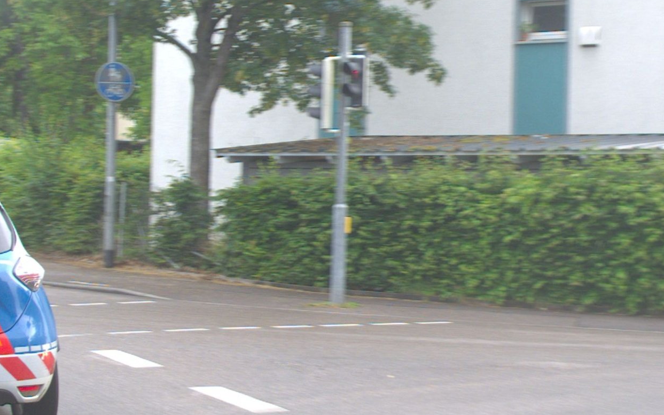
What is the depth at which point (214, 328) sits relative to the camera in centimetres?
1888

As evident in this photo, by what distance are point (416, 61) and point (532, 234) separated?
174 inches

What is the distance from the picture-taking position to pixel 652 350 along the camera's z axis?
715 inches

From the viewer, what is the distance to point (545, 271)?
23.3 m

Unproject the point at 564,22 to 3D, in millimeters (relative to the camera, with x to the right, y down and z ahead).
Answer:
(3887, -3085, 30797)

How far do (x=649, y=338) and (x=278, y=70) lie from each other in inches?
412

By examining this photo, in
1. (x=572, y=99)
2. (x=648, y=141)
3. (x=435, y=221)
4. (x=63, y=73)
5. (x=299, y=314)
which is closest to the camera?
(x=299, y=314)

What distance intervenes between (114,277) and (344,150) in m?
4.02

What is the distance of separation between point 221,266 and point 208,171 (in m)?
2.27

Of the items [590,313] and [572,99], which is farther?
[572,99]

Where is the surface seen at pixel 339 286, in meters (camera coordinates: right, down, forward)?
(0.10, 1.05, 24.66)

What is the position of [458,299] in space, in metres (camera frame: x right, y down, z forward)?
(1.63, 1.18, 23.55)

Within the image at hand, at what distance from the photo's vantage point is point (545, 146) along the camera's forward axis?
26912 mm

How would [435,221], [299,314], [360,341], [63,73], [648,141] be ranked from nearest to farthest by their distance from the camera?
1. [360,341]
2. [299,314]
3. [435,221]
4. [648,141]
5. [63,73]

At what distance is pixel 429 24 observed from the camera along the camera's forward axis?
105 ft

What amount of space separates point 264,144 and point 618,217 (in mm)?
12177

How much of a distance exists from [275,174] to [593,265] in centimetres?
688

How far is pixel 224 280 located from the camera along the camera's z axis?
25.7m

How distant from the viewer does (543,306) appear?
23.2 m

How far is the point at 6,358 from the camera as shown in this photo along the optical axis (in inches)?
390

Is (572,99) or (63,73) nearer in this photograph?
(572,99)

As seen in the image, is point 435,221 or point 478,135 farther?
point 478,135

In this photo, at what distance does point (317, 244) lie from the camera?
24.7 m
